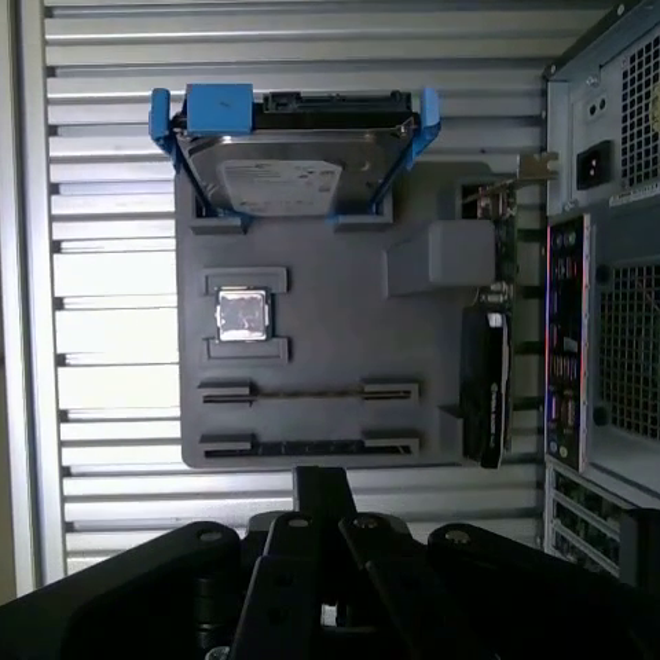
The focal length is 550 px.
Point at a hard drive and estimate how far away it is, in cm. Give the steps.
Position in the image: (290, 154)
Opposite edges: (165, 151), (422, 151)
Span in pixels = 422 - 165 = 257 px
Physical span: about 11.3 cm
Distance from the camera = focal length * physical span / span in pixels = 550 * 11.3 / 257 = 24.2 cm
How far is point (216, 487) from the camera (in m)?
0.382
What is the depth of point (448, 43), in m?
0.370
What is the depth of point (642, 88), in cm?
29.1
